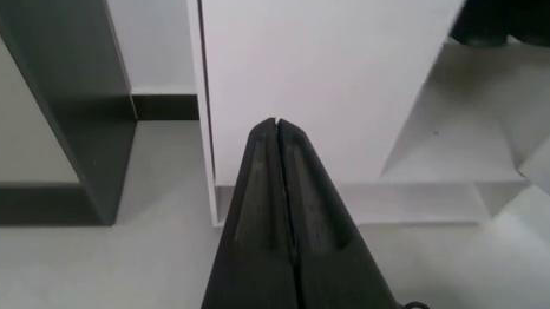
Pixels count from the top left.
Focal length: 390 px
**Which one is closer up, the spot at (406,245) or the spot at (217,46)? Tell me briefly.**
Should be the spot at (217,46).

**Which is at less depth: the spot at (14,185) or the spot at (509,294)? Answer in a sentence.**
The spot at (14,185) is the nearer one.

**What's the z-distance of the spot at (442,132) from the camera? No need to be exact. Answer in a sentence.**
It's about 73 centimeters away.

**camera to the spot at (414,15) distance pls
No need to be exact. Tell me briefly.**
Estimated at 42 centimeters.

